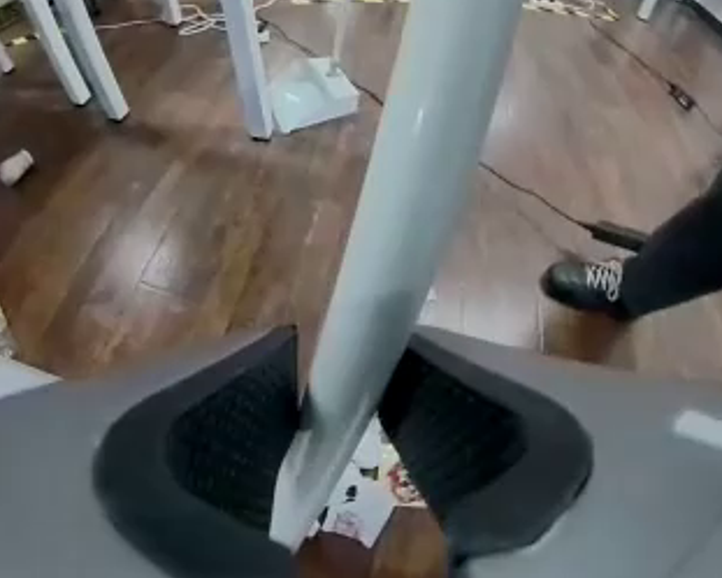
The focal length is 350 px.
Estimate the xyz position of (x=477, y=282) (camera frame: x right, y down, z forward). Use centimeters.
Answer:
(24.6, -0.7, 75.5)

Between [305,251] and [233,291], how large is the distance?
0.172 metres

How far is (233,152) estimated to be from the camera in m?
0.844

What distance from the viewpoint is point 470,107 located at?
59mm

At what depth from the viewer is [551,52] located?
115.3cm

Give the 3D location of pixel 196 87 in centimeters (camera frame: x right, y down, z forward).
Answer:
(-55.3, -63.7, 94.0)

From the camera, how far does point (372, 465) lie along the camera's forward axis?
0.601 m

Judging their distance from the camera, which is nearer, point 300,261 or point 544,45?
point 300,261

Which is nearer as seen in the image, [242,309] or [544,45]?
[242,309]

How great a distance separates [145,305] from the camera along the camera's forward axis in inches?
26.63

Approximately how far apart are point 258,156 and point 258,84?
0.654 feet

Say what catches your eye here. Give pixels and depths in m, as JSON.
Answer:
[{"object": "white pole", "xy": [430, 40], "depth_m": 0.053}]

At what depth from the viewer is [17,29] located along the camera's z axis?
1075 millimetres

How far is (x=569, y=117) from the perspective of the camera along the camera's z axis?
3.233 ft

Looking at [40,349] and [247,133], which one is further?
[247,133]

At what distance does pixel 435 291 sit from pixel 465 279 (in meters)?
0.072

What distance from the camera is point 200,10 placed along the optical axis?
44.91 inches

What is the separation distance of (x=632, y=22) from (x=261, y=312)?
8.200 feet
